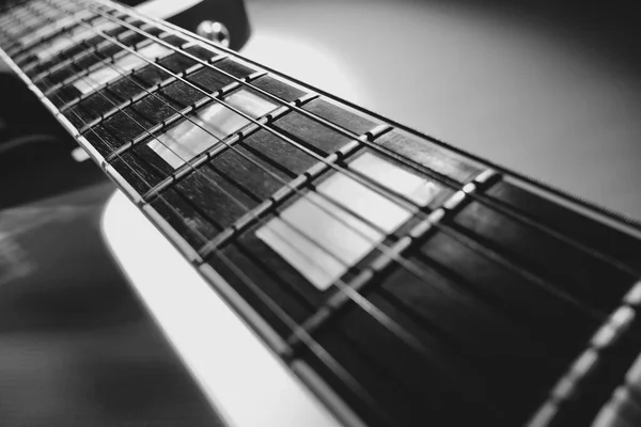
Is the rectangular fret marker inlay seen at (335, 225) further away from the camera than the spot at (542, 349)?
Yes

I want to know how far the spot at (286, 183) is from the camera.
10.7 centimeters

Between the rectangular fret marker inlay seen at (335, 225) and the spot at (542, 349), how far is it?
3.9 centimeters

Can you see whether the spot at (192, 111) or the spot at (427, 248) is farther from the camera?
The spot at (192, 111)

How far apart are the spot at (192, 111) and the spot at (427, 248) in real space, point to point?
7.4 centimeters

